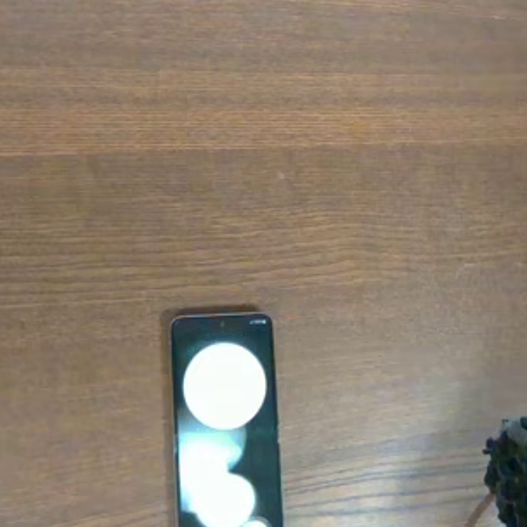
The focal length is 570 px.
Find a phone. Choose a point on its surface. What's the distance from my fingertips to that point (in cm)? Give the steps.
Where the fingertips would meet: at (237, 442), depth ≈ 9.5 cm
Phone: at (226, 380), depth ≈ 38.1 cm
Forward = object depth − fingertip depth = 38.1 − 9.5 = 28.6 cm
Right of the fingertips ≈ -1.1 cm
Down from the fingertips ≈ 5.9 cm
Distance = √(forward² + right² + down²) = √(28.6² + (-1.1)² + 5.9²) = 29.2 cm
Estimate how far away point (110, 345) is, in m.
0.375
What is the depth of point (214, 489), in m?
0.368
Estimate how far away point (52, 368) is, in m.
0.365
